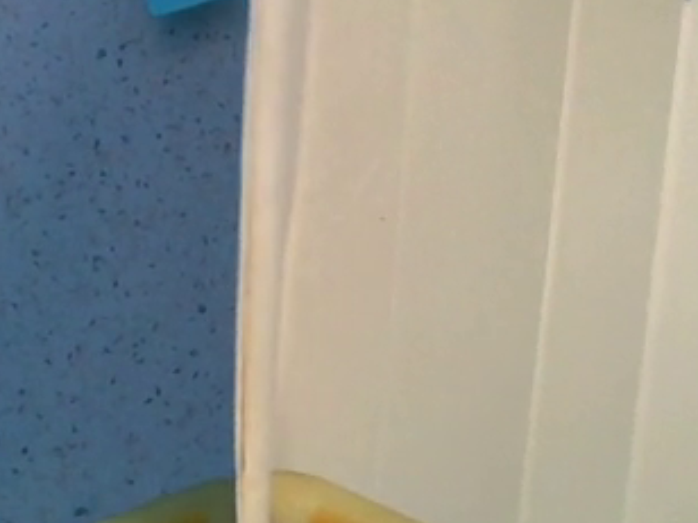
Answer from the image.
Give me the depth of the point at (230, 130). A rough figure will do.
Somewhere near 319 mm.

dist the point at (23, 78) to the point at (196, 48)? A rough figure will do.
Around 71 mm.

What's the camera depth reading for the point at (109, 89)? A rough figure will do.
Approximately 328 mm.

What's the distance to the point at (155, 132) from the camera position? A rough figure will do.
322 mm from the camera.

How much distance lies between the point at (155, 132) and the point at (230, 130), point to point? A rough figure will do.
That's roughly 29 mm.

